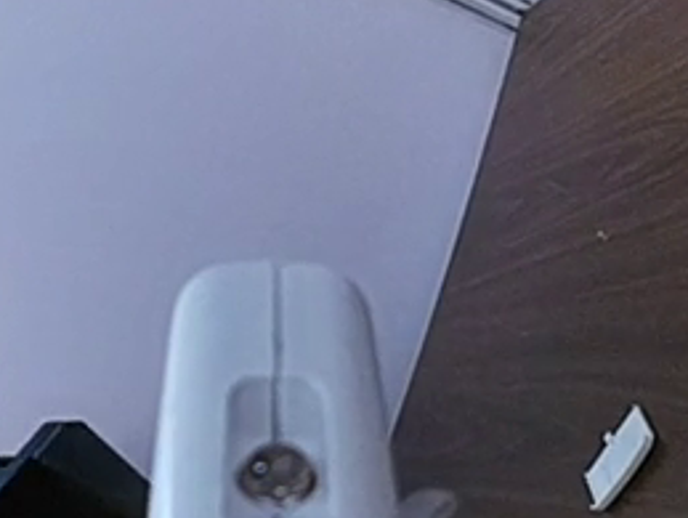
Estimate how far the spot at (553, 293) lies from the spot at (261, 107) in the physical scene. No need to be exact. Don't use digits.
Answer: thirty-nine centimetres
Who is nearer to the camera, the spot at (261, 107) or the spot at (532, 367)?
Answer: the spot at (532, 367)
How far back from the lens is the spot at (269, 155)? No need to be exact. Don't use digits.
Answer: eighty-seven centimetres
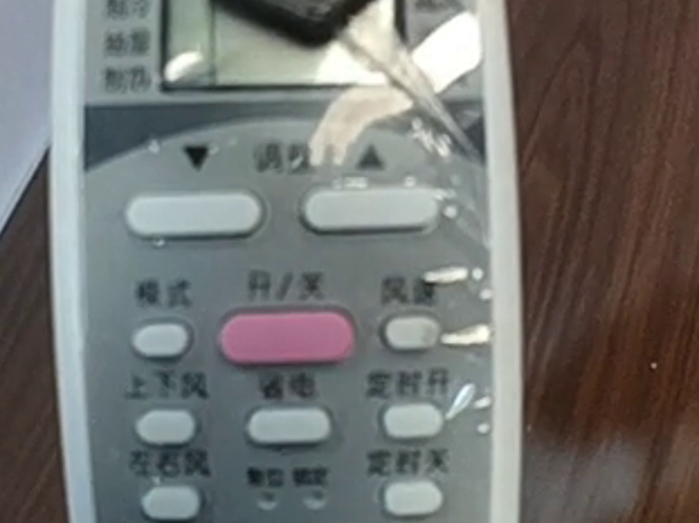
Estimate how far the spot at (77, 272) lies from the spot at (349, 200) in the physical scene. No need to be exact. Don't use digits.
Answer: three centimetres
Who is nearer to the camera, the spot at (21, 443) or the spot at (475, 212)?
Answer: the spot at (475, 212)
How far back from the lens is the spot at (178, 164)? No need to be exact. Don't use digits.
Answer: eight centimetres
